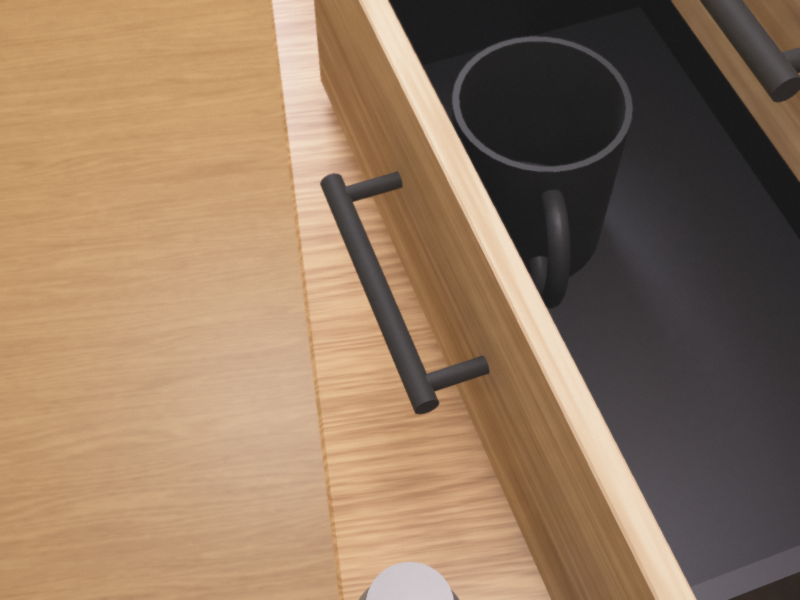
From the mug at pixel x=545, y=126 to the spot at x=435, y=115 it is one hundred thirty-five millimetres.
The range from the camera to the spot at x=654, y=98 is six hundred eighteen millimetres.
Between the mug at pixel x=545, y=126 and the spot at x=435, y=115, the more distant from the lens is the mug at pixel x=545, y=126.
